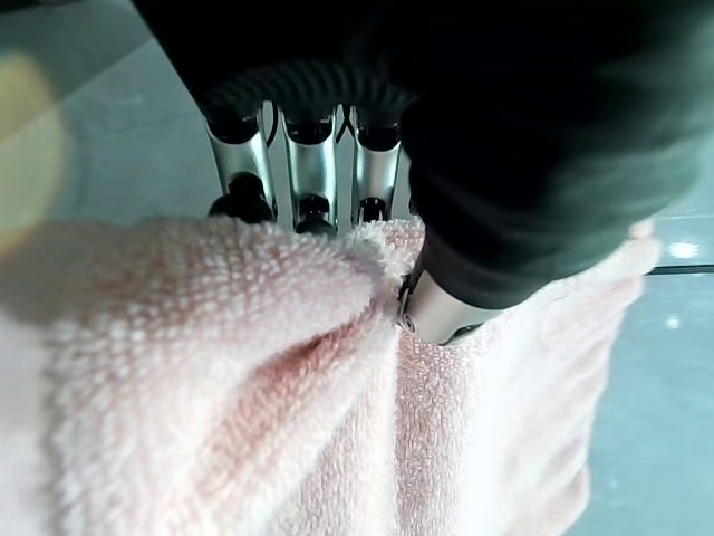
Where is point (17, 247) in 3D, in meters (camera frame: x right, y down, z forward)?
(-0.103, -0.012, 0.103)

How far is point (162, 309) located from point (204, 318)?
0.033ft

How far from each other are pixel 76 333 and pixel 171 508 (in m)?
0.051

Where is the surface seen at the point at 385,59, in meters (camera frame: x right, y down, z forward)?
(0.003, -0.038, 0.058)

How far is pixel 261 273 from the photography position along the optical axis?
9.6 centimetres

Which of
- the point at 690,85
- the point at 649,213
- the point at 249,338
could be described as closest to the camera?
the point at 690,85

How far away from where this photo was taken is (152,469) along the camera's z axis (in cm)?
8.8

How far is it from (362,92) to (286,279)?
0.167 ft

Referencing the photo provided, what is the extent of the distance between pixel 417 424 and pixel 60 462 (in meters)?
0.099

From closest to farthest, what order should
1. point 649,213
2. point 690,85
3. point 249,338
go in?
point 690,85 < point 649,213 < point 249,338

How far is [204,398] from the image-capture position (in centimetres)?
9.4

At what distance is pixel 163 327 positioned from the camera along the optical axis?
0.287 feet

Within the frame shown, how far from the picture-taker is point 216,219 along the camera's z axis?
4.00 inches

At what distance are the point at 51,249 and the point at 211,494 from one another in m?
0.083

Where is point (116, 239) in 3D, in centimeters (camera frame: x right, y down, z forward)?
(-6.8, -1.3, 9.6)

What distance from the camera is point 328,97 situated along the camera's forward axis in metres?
0.080

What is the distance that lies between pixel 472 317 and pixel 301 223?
90mm

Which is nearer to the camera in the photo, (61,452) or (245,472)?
(61,452)

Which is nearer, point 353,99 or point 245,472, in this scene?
point 353,99

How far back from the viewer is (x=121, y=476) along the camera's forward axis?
0.267 feet

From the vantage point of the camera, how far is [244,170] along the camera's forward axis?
13.7cm

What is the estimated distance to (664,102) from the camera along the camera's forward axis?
0.134 feet

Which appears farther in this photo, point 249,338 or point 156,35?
point 249,338
